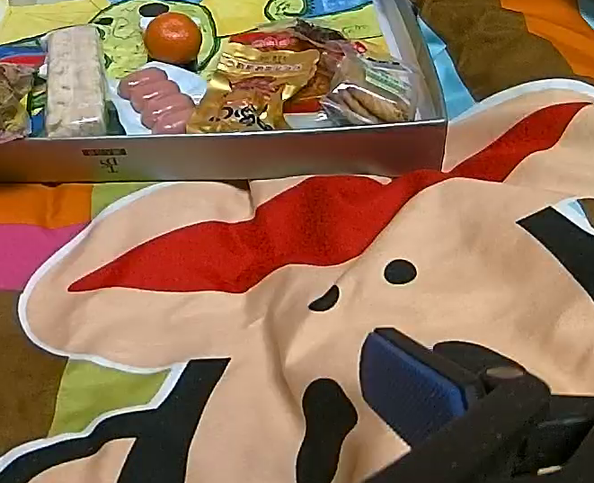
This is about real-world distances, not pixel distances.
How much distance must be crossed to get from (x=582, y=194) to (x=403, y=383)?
20.6 cm

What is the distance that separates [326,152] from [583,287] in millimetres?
156

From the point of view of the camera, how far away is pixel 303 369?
257 millimetres

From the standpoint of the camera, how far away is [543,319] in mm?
240

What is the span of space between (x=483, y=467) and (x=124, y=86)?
349 mm

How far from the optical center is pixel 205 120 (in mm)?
360

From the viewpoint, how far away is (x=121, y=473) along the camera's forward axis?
0.220 metres

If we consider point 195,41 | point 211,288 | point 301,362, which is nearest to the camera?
point 301,362

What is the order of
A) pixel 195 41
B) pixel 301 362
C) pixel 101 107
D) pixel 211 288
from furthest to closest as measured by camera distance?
pixel 195 41 → pixel 101 107 → pixel 211 288 → pixel 301 362

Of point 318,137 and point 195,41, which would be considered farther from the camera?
point 195,41

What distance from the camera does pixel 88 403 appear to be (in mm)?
260

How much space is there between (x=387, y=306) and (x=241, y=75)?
190 mm

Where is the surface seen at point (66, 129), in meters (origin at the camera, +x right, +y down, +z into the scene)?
(-0.127, -0.062, 0.349)

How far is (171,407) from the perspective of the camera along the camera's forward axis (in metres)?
0.257

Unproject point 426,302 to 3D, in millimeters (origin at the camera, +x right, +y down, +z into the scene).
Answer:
(53, 25, 266)

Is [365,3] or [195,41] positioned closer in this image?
[195,41]

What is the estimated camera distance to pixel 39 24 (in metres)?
0.497

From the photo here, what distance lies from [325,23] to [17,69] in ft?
0.755

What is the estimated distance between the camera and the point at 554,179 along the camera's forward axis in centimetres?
29.7

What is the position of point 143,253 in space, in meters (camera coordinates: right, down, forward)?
(-0.077, 0.006, 0.330)

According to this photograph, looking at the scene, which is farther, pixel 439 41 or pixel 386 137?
pixel 439 41

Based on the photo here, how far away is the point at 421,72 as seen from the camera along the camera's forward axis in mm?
395

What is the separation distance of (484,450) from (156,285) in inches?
10.34
